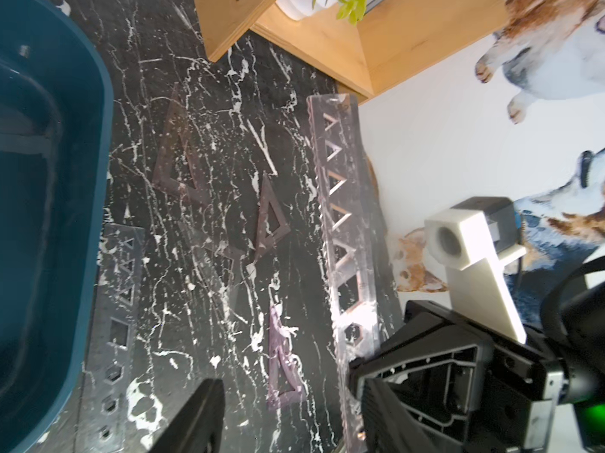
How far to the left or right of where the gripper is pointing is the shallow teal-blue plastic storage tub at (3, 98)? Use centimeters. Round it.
20 cm left
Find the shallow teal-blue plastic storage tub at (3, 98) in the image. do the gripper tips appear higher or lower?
Lower
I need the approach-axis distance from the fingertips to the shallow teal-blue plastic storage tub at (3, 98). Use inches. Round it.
Approximately 6 in
